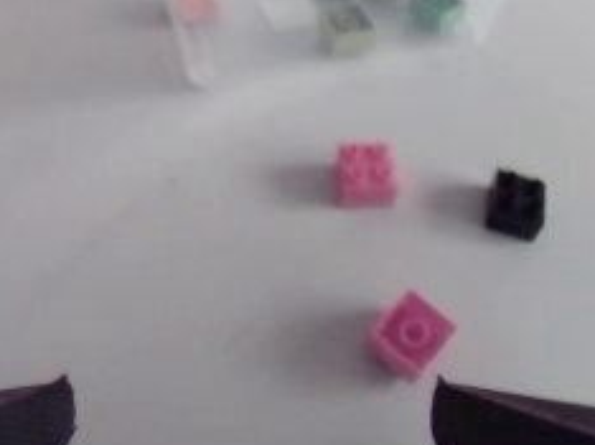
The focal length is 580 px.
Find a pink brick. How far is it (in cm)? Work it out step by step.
Position in the image: (413, 331)
Endpoints: (384, 313), (434, 356)
Span in pixels = √((434 - 384)² + (356 - 313)²) = 66 px
Physical span ≈ 3.2 cm
Depth = focal length · physical span / span in pixels = 580 · 3.2 / 66 = 28.1 cm
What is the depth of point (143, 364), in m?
0.280
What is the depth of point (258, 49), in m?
0.353
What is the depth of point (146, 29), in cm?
40.8
